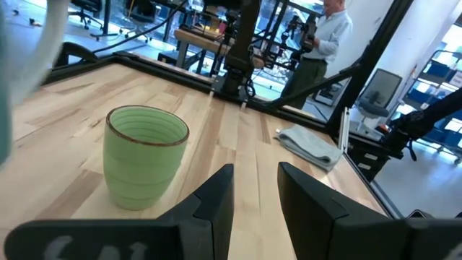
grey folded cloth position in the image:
(310, 144)
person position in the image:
(322, 43)
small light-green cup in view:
yes
